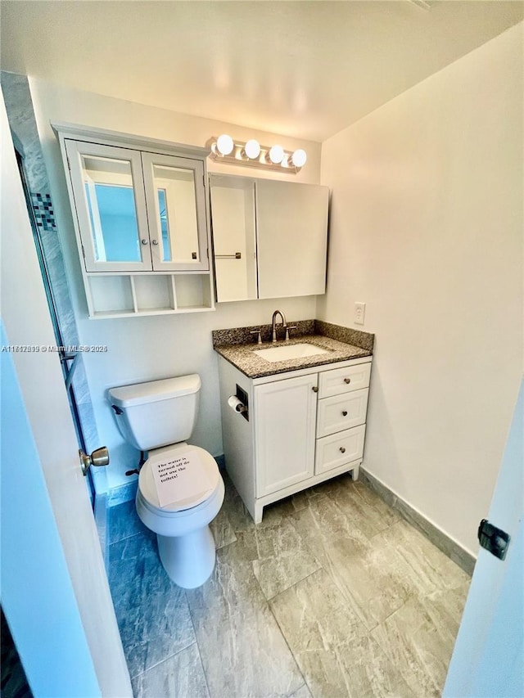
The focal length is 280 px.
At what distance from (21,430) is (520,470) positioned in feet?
2.63

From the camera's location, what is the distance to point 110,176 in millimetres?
1290

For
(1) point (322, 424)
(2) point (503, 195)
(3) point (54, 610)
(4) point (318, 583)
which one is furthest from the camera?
(1) point (322, 424)

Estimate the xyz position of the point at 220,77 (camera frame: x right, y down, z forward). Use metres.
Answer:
(-0.17, -1.15, 1.18)

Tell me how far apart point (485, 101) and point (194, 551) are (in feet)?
7.12

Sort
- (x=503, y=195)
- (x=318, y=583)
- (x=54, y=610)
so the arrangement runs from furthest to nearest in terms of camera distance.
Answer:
1. (x=318, y=583)
2. (x=503, y=195)
3. (x=54, y=610)

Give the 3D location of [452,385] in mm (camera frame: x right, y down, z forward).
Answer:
(868, 164, 1273)

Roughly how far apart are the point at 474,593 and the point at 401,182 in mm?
1552

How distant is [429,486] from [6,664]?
5.35 feet

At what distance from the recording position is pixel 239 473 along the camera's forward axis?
1.69 metres

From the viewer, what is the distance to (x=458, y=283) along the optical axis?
120 cm

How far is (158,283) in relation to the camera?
1.56 metres

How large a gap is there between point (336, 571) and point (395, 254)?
1.57 m

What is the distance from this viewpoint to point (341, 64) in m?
1.11

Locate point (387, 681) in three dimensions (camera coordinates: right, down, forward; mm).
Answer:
(428, 1132, 951)

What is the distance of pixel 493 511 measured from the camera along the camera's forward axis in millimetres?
565

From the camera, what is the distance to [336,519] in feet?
5.18

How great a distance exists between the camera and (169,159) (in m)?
1.33

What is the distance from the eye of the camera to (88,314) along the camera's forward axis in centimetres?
142

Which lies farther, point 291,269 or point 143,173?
point 291,269

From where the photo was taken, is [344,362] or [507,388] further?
[344,362]

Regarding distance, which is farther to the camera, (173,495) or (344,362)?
(344,362)

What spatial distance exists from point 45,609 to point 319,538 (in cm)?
140
